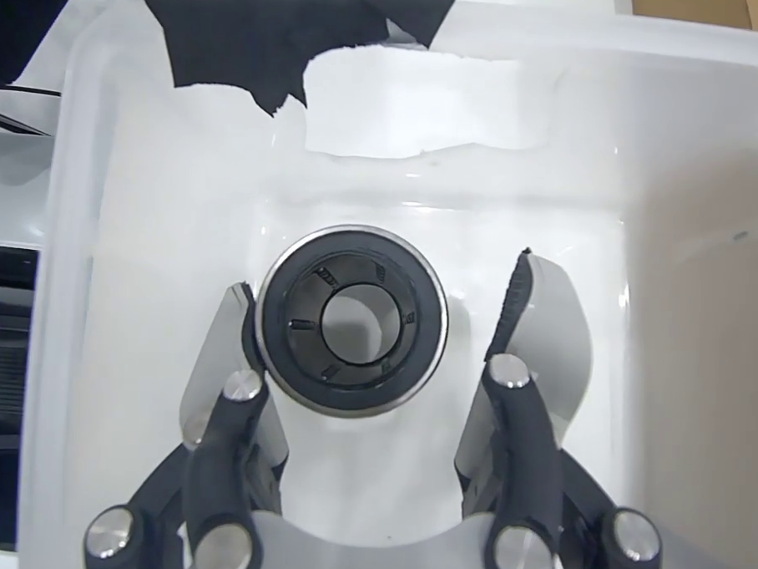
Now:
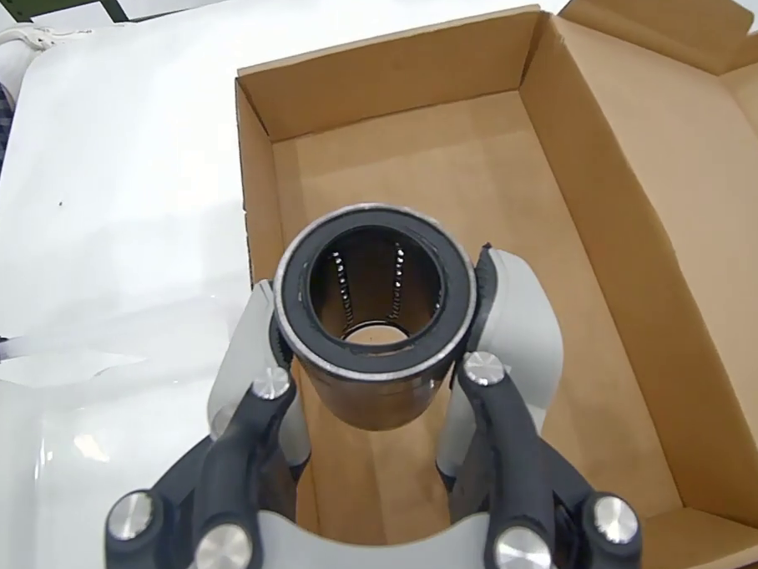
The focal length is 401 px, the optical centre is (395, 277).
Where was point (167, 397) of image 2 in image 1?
[457, 221]
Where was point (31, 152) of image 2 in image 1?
out of view
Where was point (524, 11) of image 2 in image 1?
out of view
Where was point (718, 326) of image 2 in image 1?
out of view
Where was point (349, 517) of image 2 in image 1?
hidden
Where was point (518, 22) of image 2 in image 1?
out of view
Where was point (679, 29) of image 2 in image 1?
out of view
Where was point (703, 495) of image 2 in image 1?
out of view
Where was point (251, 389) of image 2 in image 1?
on the gripper
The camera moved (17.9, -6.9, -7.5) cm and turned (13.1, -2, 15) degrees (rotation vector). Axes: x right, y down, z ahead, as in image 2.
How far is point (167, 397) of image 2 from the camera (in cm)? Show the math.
In image 1: (457, 221)
Lens distortion: small
Without the rotation = (457, 221) rotated by (-13.1, 2, -15) degrees = (466, 296)
Shift in x = 466 - 167 = 299 px
Pixels from centre = 466 - 395 = 71 px
Depth = (focal length * move right - pixels from centre * move ahead) / shift = (401 * 17.9 - 71 * (-7.5)) / 299 = (7177.9 - (-532.5)) / 299 = 7710.4 / 299 = 25.8 cm
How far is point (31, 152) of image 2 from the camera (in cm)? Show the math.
In image 1: out of view, so can't triangulate
Estimated depth ≈ 33.6 cm
